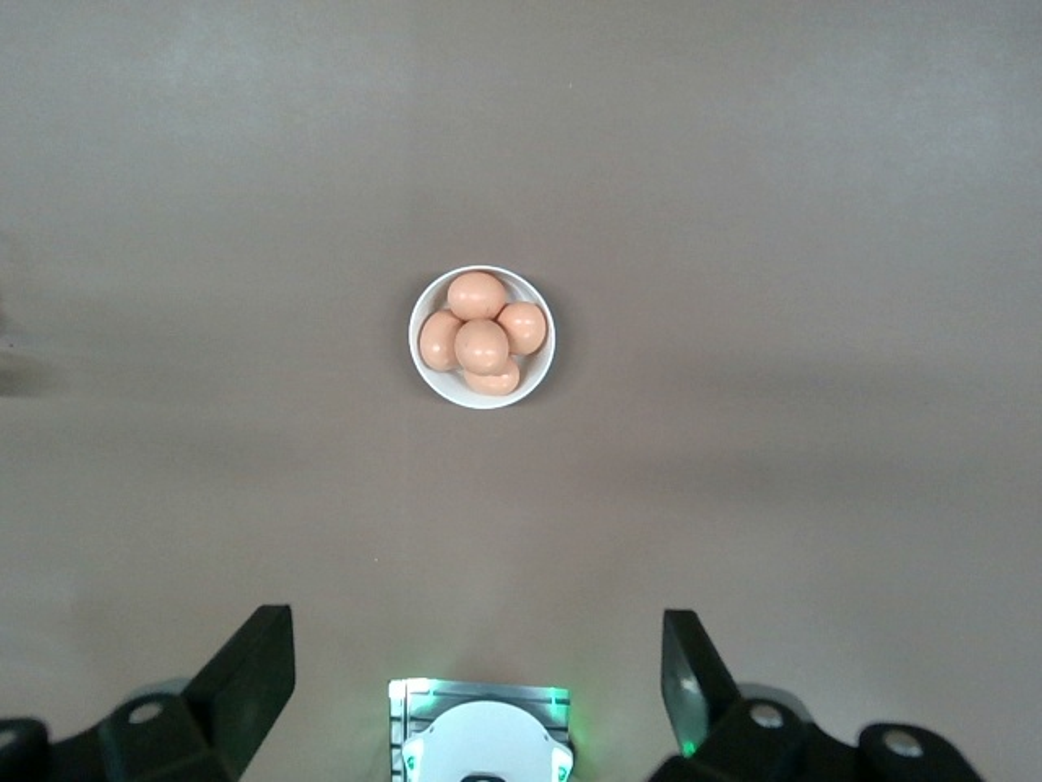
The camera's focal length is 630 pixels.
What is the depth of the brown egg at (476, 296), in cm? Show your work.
Actual size ≈ 4.6 cm
Edges: (448, 296), (505, 296)
Size in pixels = 505 - 448 = 57 px
Distance = focal length × actual size / size in pixels = 630 × 4.6 / 57 = 50.8 cm
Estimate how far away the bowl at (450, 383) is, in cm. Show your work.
Actual size ≈ 12.0 cm
Edges: (409, 337), (554, 337)
Size in pixels = 554 - 409 = 145 px
Distance = focal length × actual size / size in pixels = 630 × 12.0 / 145 = 52.1 cm
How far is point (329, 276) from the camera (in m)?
0.550
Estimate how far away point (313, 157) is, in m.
0.520
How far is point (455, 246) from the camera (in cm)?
54.0
